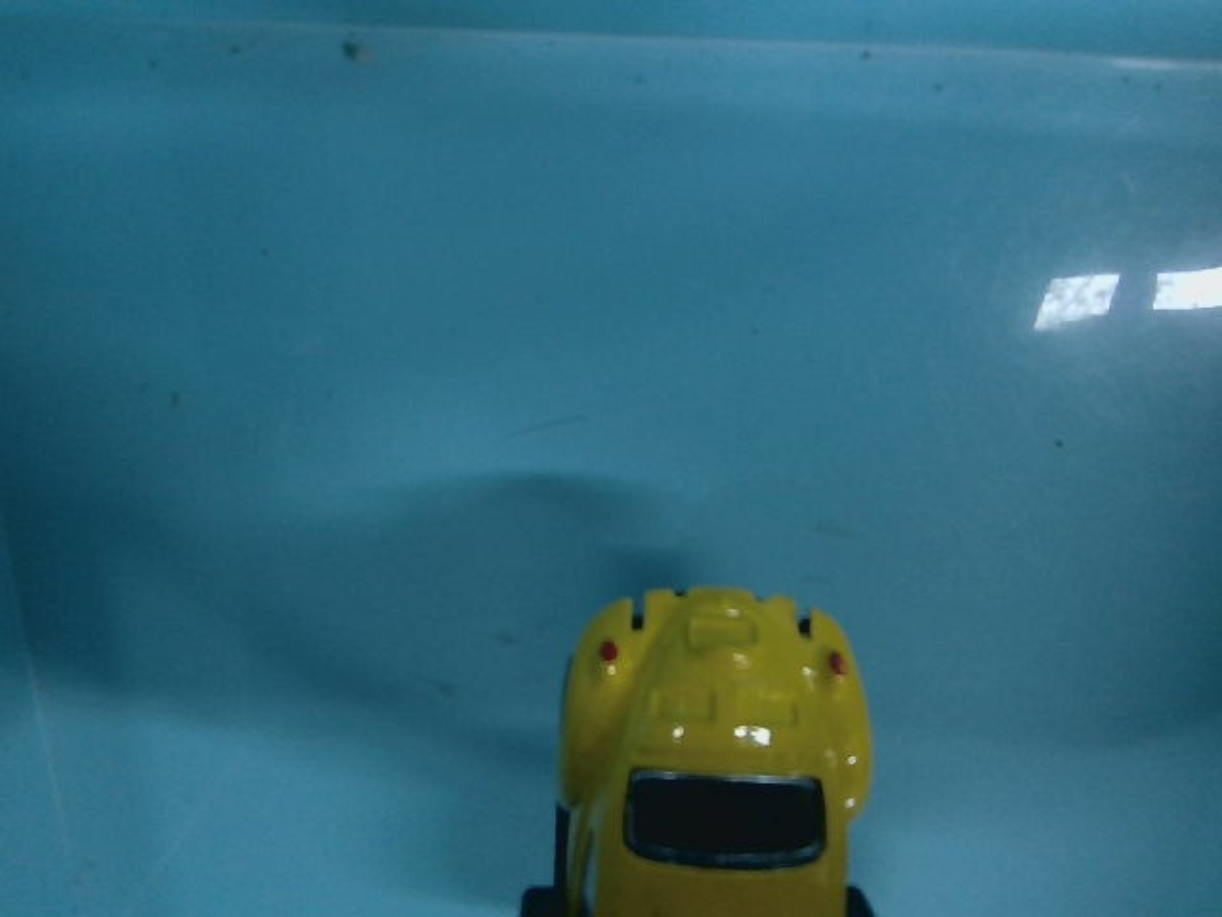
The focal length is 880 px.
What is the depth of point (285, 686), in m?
0.191
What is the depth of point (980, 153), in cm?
15.2
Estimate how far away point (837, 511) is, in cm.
17.3
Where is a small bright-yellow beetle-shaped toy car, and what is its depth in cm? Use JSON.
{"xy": [715, 744], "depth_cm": 11.2}
